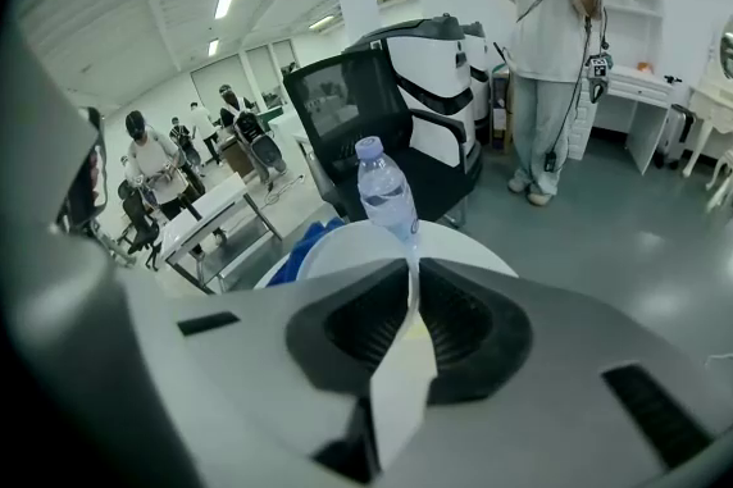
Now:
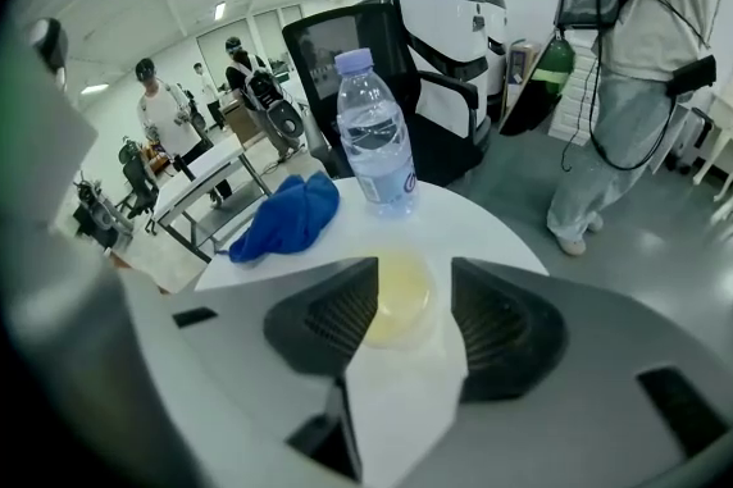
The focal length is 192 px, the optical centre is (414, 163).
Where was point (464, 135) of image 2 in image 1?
[456, 164]
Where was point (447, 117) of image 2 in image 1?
[439, 149]
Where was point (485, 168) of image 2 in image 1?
[479, 190]
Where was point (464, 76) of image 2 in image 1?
[452, 106]
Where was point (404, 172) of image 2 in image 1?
[410, 219]
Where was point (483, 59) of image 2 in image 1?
[468, 90]
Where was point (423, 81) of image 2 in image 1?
[414, 118]
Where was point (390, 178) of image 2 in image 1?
[399, 225]
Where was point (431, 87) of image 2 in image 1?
[422, 123]
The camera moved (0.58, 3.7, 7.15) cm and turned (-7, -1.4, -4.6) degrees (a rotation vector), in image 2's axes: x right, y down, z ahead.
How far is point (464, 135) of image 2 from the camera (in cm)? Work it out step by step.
In image 1: (456, 164)
Lens distortion: small
Corrected for the turn = (456, 164) rotated by (7, 1.4, 4.6) degrees = (462, 144)
Disparity in y = 144 - 135 = 9 px, too small to triangulate
Depth by eye ≈ 105.0 cm
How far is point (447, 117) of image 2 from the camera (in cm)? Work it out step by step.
In image 1: (439, 149)
Lens distortion: small
Corrected for the turn = (439, 149) rotated by (7, 1.4, 4.6) degrees = (446, 127)
Disparity in y = 127 - 117 = 10 px
Pixels from centre = 127 - 163 = -36 px
Depth = (focal length * move down - pixels from centre * move ahead) / disparity = (192 * 3.7 - (-36) * 7.15) / 10 = (710.4 - (-257.4)) / 10 = 967.8 / 10 = 96.8 cm
